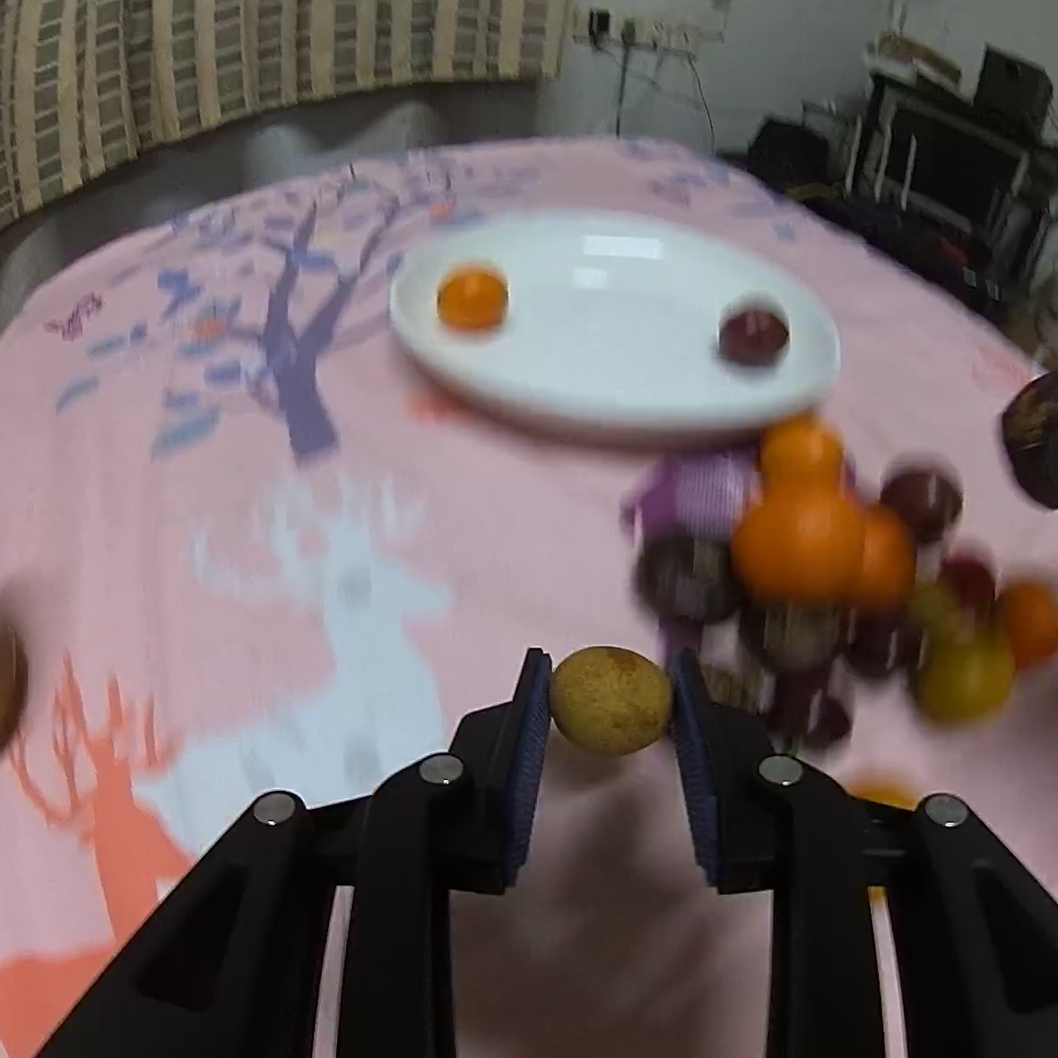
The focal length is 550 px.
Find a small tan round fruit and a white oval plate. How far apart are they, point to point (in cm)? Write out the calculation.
Small tan round fruit: pixel (610, 699), depth ≈ 10.6 cm
White oval plate: pixel (617, 381), depth ≈ 27.5 cm
Gap in the image plane ≈ 11.0 cm
Depth gap = 27.5 - 10.6 = 16.9 cm
Straight-line distance = √(gap in the image plane² + depth gap²) = √(11.0² + 16.9²) = 20.2 cm
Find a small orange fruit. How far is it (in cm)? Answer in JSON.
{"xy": [473, 299], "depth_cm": 26.6}
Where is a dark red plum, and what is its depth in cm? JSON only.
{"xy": [753, 341], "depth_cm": 27.5}
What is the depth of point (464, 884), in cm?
6.4
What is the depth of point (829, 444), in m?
0.228
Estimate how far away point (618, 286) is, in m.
0.348
